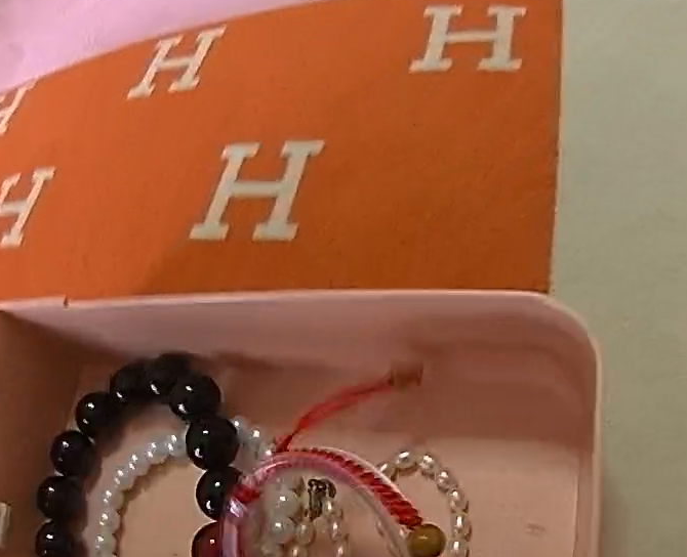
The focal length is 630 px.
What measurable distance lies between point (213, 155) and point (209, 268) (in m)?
0.059

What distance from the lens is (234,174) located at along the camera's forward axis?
9.70 inches

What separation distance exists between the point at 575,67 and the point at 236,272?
14.9 cm

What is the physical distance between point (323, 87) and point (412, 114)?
46 millimetres

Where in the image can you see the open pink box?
(578, 385)

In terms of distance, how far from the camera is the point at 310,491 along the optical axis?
0.160 metres

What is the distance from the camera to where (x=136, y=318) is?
0.169 m

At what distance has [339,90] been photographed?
25.5cm

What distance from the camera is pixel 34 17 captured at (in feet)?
2.584

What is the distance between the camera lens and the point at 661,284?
0.557 feet

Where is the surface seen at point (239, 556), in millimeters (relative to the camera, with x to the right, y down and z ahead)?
(-28, 70, 149)

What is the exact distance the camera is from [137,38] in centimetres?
61.0

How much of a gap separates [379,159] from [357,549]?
0.136 m

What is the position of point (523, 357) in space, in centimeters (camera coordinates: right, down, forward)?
(4.3, 1.8, 14.6)

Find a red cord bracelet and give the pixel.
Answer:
(380, 499)

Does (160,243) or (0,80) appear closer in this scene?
(160,243)

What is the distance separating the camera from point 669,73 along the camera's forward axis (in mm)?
213

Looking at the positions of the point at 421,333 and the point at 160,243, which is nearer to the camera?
the point at 421,333

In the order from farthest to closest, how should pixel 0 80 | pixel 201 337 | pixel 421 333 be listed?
pixel 0 80, pixel 201 337, pixel 421 333
